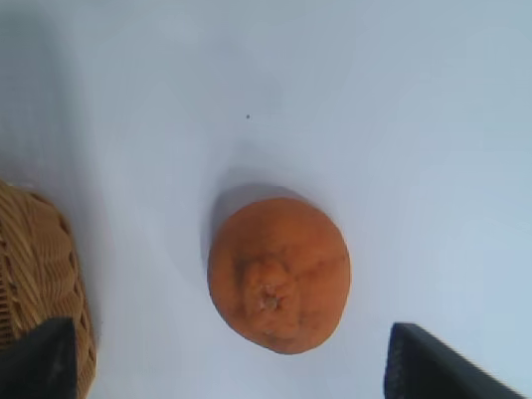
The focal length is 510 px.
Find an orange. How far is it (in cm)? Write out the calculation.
Location: (278, 273)
Opposite edges: (279, 197), (279, 352)
Apparent size = 352 - 197 = 155 px
Actual size: about 8.4 cm
Depth = focal length * actual size / apparent size = 510 * 8.4 / 155 = 27.6 cm
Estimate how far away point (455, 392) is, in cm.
9.1
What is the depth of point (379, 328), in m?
0.296
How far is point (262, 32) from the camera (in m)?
0.285
